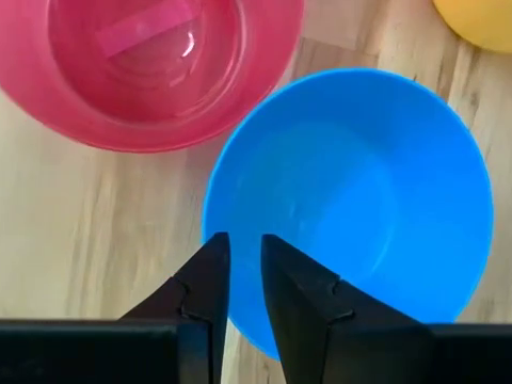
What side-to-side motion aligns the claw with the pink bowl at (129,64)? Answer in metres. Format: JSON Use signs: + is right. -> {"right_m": -0.053}
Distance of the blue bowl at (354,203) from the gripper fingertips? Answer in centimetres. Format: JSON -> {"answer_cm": 9.5}
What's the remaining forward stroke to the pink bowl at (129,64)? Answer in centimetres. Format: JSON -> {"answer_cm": 8.2}
